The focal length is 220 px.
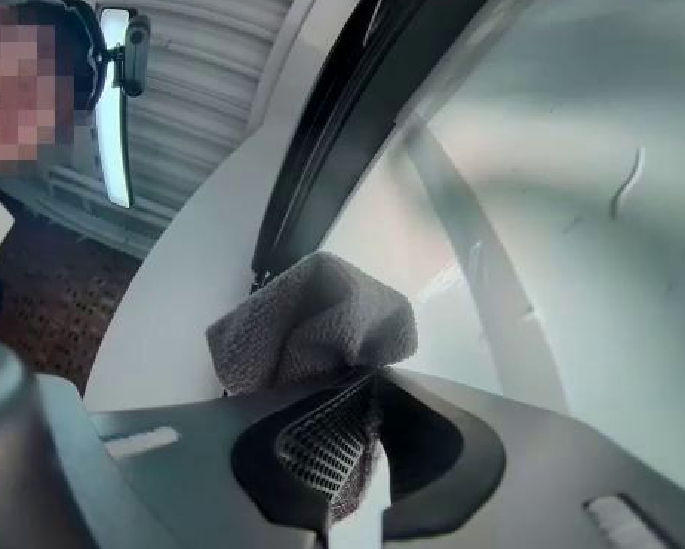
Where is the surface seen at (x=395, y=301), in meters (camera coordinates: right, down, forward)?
(0.026, 0.014, 0.108)

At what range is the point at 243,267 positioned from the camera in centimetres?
58.1

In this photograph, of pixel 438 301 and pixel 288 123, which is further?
pixel 288 123

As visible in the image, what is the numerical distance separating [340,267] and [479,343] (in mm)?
71

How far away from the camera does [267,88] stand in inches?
38.63

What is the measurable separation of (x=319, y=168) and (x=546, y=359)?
1.083 feet

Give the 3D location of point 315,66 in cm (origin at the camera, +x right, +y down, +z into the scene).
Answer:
(-16.4, -92.4, 78.7)

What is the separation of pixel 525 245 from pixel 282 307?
0.113m

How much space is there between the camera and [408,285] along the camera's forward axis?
14.5 centimetres

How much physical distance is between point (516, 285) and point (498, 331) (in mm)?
20

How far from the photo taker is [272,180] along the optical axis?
2.680 ft

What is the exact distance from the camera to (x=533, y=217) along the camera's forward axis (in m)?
0.071

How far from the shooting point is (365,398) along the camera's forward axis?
9.8 cm

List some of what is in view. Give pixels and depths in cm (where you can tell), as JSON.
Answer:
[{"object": "cloth", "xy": [313, 322], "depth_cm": 10.5}, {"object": "glass", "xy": [620, 184]}]

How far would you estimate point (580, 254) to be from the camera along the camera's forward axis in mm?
50

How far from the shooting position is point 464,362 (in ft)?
0.287
